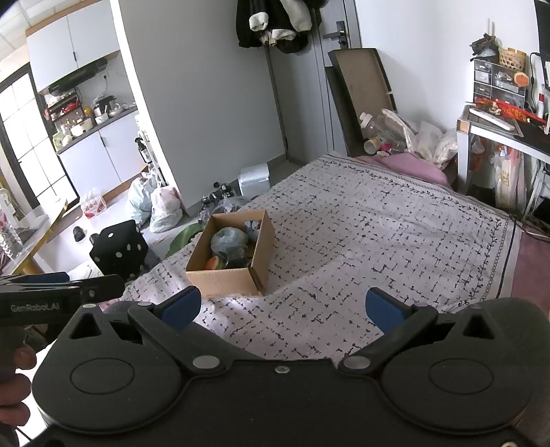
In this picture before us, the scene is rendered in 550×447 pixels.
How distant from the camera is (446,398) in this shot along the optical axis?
0.037 meters

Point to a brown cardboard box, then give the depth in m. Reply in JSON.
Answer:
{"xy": [219, 284], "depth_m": 0.516}

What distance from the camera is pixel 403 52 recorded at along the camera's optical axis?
0.905m

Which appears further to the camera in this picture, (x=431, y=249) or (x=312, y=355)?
(x=431, y=249)

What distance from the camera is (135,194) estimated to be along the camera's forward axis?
1612 millimetres

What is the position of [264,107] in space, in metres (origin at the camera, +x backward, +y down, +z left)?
(-1.738, -0.877, 0.130)

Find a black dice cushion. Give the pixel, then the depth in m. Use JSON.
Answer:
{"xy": [118, 250], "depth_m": 1.193}

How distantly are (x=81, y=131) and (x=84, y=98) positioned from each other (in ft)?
1.775

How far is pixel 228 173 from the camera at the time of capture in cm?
177.8

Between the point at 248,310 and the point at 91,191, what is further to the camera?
the point at 91,191

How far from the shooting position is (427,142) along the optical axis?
850mm

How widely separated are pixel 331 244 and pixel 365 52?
977 mm

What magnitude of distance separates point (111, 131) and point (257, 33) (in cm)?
174.0

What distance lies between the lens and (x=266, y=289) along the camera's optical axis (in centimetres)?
55.3

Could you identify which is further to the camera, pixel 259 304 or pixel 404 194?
pixel 404 194

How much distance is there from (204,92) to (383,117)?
1091 mm

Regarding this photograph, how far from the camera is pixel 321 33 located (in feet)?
3.768

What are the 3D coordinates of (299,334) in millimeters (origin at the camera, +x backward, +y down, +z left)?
(-439, 197, -32)

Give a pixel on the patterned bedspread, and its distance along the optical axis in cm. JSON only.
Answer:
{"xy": [378, 224], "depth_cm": 63.5}

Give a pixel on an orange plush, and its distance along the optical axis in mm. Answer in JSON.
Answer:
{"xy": [211, 262], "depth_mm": 582}

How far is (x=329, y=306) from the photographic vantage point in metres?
0.479
